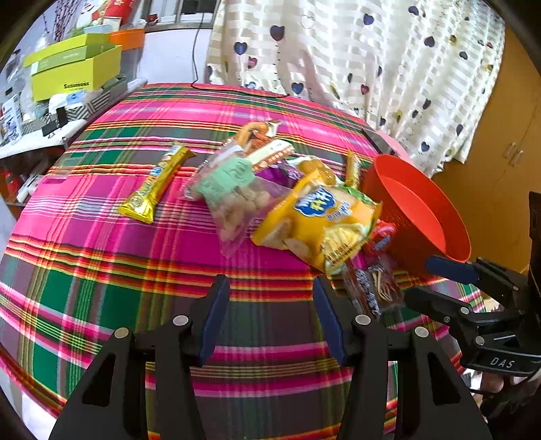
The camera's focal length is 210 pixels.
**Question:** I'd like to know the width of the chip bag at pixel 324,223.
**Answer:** 8.7 cm

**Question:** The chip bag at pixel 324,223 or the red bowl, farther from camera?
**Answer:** the red bowl

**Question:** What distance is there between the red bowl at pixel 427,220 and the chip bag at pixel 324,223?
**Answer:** 26.8 cm

